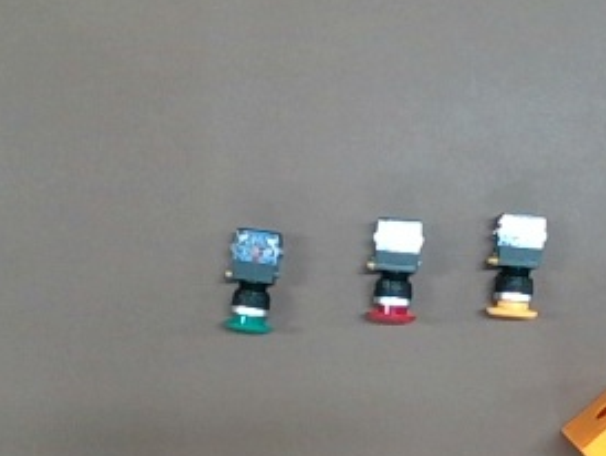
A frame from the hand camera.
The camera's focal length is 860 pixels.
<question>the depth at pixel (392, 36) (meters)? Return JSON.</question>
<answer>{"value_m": 0.679}</answer>
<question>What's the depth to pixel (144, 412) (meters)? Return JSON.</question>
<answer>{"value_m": 0.688}</answer>
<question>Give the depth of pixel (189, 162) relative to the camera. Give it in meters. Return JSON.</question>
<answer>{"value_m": 0.691}</answer>
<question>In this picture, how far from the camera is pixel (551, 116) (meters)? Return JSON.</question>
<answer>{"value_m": 0.667}</answer>
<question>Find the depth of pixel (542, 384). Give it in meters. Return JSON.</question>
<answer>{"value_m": 0.661}</answer>
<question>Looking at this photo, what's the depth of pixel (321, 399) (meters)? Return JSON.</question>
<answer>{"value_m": 0.677}</answer>
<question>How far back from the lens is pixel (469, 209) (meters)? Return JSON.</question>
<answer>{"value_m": 0.671}</answer>
